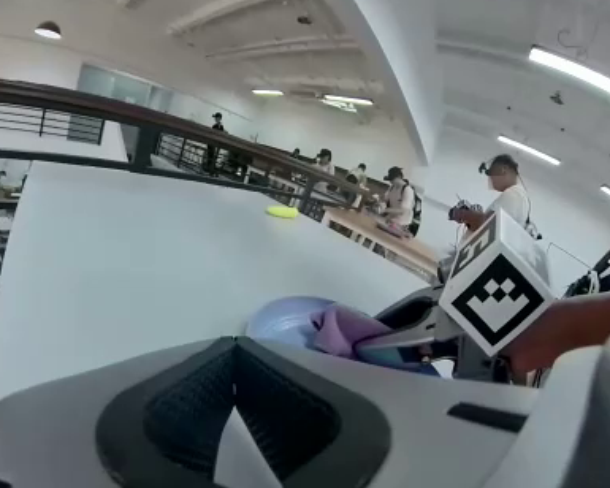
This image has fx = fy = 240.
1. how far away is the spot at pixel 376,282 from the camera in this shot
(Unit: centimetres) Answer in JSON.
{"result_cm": 64.2}
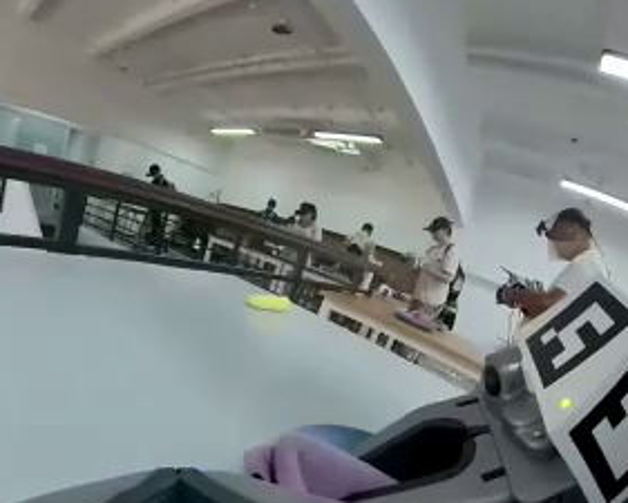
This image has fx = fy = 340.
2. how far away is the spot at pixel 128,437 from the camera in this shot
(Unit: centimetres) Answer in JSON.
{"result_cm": 22.1}
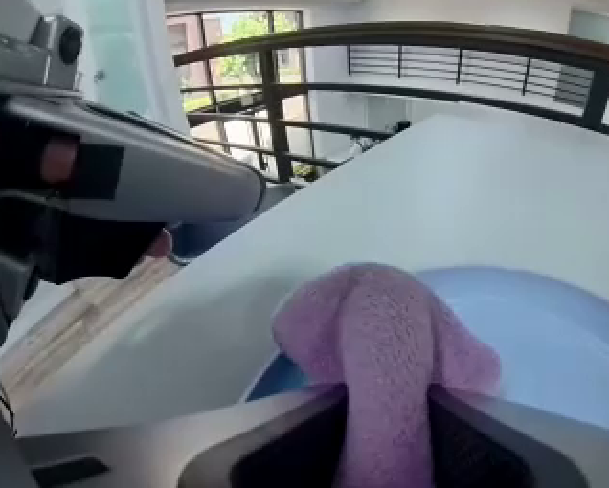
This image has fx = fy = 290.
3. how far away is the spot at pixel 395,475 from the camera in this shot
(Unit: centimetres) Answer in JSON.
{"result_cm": 8.2}
